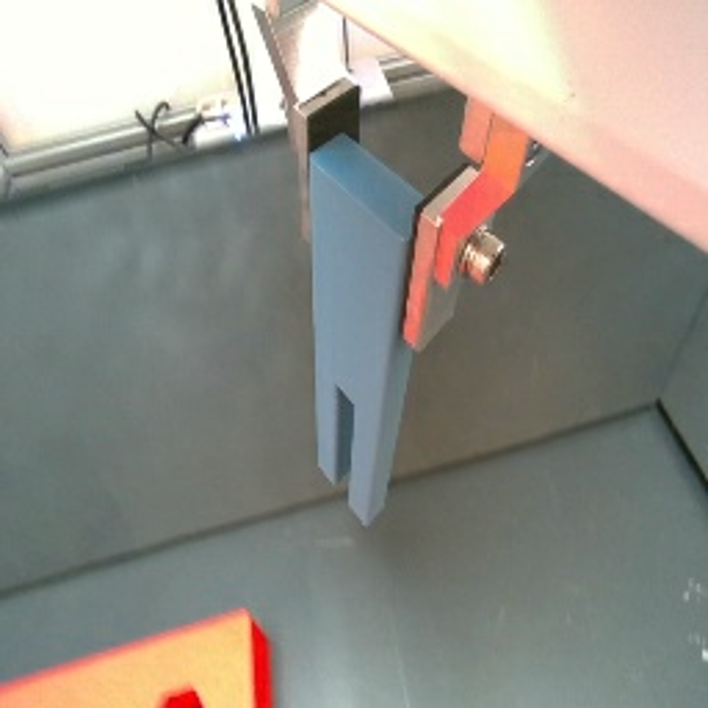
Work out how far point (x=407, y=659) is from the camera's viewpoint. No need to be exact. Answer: 29 centimeters
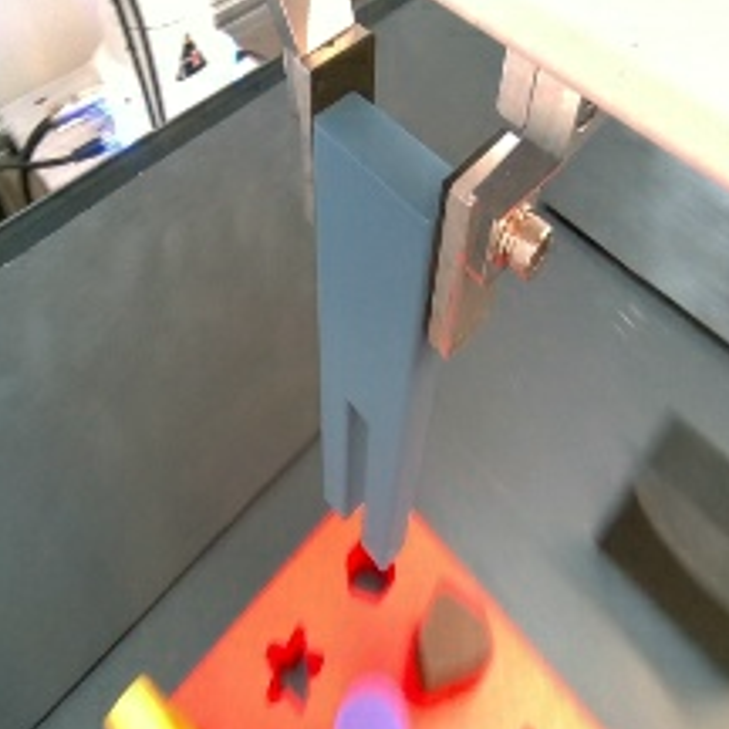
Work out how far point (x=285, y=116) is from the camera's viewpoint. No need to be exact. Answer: 43 centimeters
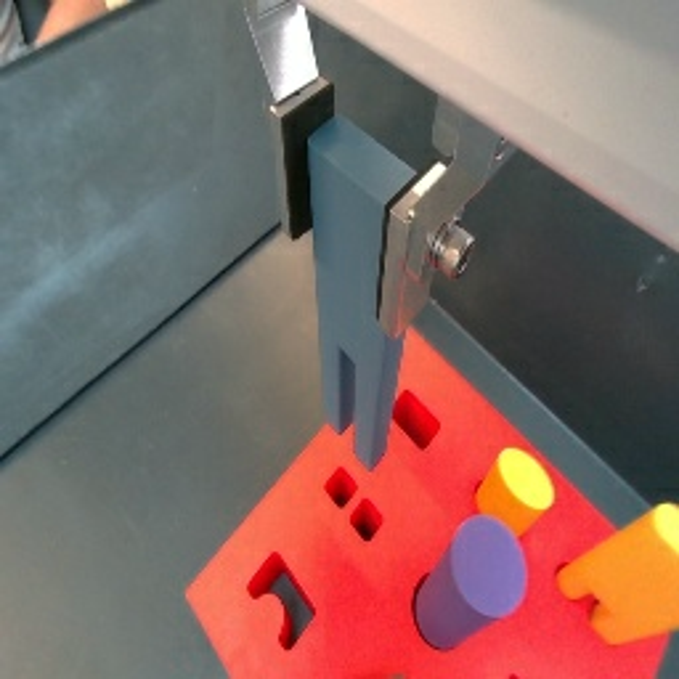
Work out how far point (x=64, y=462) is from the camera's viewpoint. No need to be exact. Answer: 36 centimeters
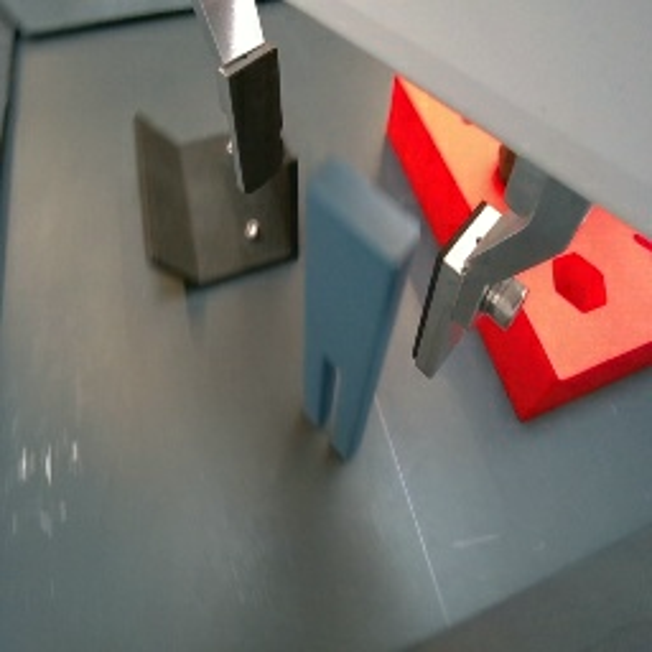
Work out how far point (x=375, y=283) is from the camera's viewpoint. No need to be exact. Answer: 14 centimeters
